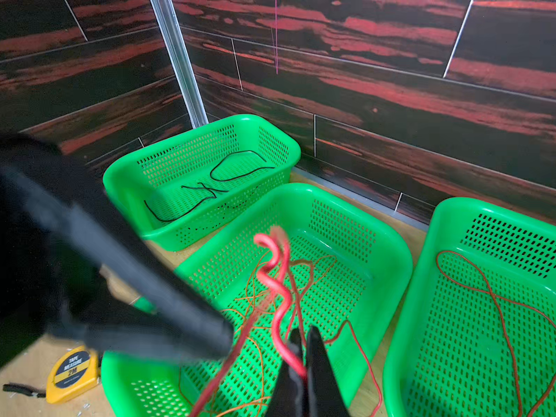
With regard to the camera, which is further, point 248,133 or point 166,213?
point 248,133

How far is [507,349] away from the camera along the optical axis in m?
0.305

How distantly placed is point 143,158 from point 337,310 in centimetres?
50.9

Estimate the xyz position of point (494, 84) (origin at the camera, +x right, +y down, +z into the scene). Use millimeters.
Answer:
(295, -158, 284)

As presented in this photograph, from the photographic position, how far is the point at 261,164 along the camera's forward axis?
0.645 meters

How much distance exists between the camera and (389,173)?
0.472 metres

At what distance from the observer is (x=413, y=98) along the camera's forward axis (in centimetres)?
36.1

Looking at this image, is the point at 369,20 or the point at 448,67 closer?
the point at 448,67

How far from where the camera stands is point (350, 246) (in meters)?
0.418

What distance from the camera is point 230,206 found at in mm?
478

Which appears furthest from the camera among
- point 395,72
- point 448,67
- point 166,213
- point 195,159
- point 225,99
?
point 225,99

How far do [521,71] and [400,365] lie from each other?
0.368 metres

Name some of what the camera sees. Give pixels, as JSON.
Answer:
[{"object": "red cable", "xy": [275, 288]}, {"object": "black cable", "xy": [237, 177]}, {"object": "thin red-brown wire", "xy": [500, 307]}]

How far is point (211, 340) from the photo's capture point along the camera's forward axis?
0.262 ft

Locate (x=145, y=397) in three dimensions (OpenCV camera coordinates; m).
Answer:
(-0.146, 0.198, 0.280)

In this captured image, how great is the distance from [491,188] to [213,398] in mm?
522

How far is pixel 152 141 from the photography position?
2.511 ft

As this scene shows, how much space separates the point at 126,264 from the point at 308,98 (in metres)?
0.501
